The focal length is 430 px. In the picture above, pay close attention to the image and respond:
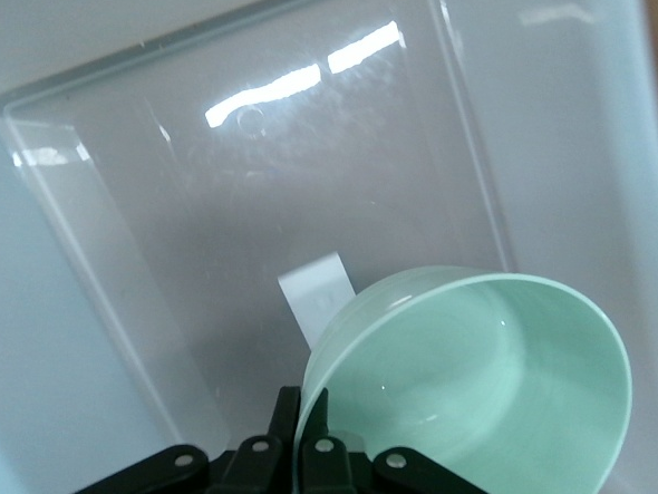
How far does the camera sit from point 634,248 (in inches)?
9.80

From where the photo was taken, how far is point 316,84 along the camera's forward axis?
21.0cm

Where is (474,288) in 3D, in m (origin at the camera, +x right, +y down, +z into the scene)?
(0.062, 0.017, 0.183)

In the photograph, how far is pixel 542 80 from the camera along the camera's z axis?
0.22 meters

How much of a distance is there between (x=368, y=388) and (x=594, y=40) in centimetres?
20.8

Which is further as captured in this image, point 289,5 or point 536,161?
point 536,161

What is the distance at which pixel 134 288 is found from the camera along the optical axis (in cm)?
22.3

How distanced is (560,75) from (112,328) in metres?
0.27

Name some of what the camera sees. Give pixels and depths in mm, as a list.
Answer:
- white label (318,292): 230 mm

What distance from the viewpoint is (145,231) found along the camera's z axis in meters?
0.22

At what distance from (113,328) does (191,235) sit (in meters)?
0.07

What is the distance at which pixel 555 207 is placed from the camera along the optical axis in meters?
0.24

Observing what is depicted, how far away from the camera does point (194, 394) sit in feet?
0.78

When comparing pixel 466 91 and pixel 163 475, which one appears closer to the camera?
pixel 163 475

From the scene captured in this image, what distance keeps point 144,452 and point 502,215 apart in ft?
0.78

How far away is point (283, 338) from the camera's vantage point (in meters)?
0.24

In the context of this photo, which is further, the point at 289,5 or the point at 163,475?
the point at 289,5

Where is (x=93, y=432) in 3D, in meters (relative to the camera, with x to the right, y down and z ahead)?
(-0.124, 0.097, 0.225)
